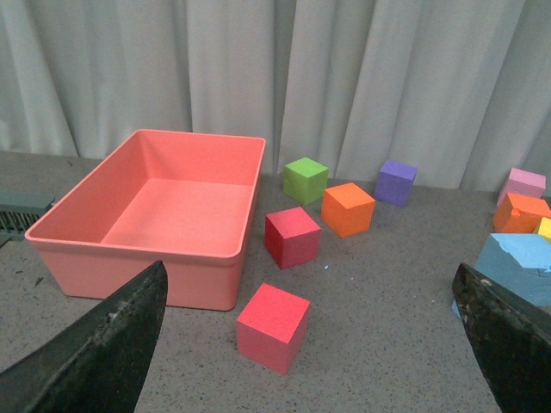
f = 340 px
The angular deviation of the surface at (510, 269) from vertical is 4 deg.
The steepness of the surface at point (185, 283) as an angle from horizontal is 84 deg.
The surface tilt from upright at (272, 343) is 1 deg.
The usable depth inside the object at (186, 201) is 10.1 cm.
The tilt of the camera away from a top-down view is 57 deg.
